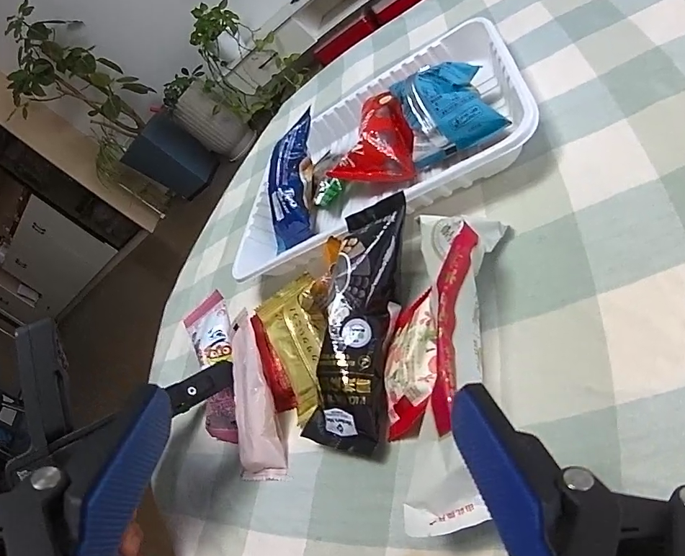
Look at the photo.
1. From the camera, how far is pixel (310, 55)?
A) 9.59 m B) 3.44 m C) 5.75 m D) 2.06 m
D
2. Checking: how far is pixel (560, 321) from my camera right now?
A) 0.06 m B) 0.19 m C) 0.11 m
B
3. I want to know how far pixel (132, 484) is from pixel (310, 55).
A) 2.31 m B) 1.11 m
A
